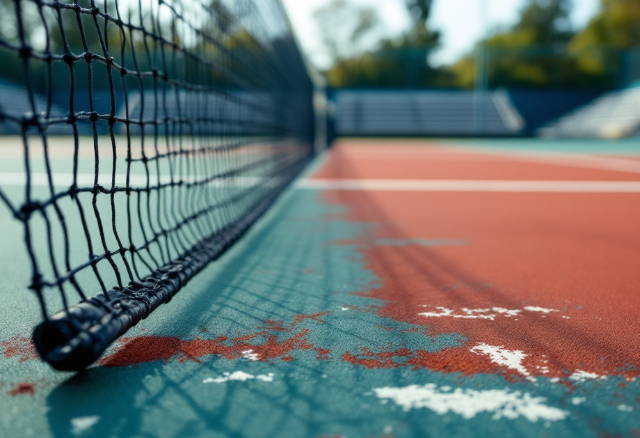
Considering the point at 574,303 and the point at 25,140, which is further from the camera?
the point at 574,303

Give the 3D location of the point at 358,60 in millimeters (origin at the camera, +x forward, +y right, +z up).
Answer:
(23320, 1452, 5950)

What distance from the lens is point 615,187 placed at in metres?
4.09

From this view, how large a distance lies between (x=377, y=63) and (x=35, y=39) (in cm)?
1211

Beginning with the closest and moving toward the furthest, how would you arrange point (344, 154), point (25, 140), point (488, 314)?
point (25, 140) < point (488, 314) < point (344, 154)

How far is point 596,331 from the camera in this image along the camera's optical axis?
1.13 metres

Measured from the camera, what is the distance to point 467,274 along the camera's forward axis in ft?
5.33

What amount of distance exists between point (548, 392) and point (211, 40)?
1.82 m

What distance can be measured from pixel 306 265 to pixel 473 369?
32.7 inches

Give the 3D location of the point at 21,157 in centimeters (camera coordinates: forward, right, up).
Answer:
(747, -355, 73)

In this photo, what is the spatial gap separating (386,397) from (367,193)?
2998 millimetres

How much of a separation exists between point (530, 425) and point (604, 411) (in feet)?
0.37

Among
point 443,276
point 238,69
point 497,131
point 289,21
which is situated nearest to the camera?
point 443,276

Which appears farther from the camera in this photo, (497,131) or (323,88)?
(497,131)

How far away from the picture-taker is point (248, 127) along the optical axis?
11.6ft

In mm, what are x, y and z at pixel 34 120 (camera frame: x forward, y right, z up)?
(903, -411, 142)

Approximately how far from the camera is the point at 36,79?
53.4 ft

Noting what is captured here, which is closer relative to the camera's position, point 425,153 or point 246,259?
point 246,259

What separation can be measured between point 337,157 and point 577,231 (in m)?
7.15

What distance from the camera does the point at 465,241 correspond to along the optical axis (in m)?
2.14

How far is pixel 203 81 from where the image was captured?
88.4 inches

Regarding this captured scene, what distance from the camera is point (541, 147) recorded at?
13.8 metres

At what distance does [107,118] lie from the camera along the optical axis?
128 cm
